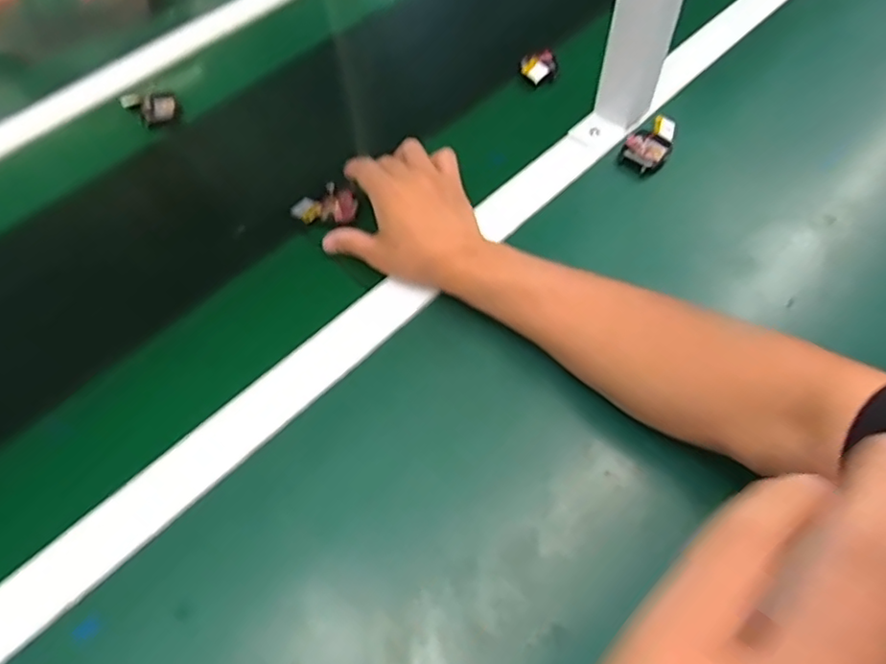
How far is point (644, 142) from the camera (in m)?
0.550
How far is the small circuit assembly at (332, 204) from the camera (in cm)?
52.6
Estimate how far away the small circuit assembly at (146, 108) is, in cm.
61.5
